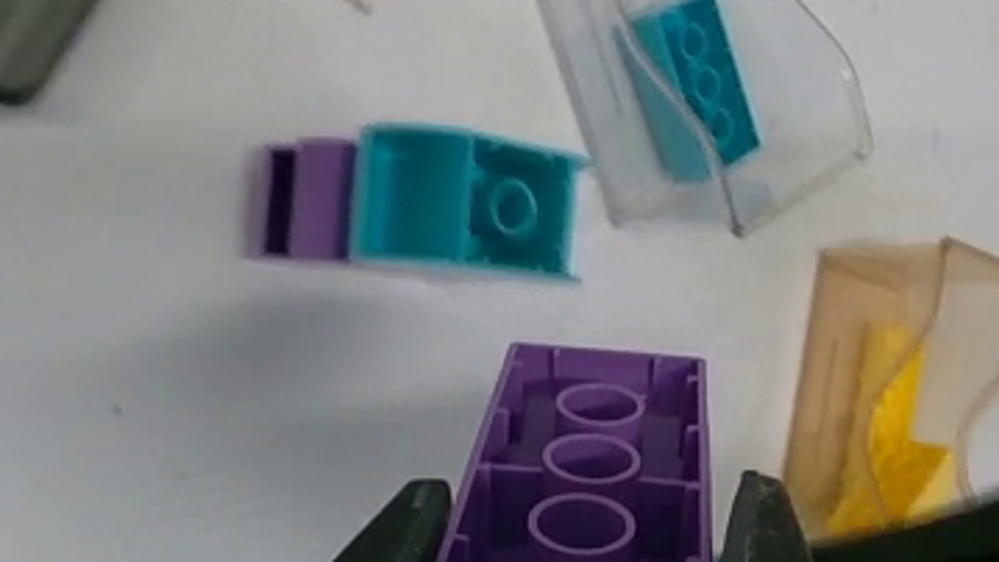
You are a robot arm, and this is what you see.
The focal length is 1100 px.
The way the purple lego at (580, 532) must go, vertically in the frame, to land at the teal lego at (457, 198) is up.
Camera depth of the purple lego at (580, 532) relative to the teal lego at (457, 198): closer.
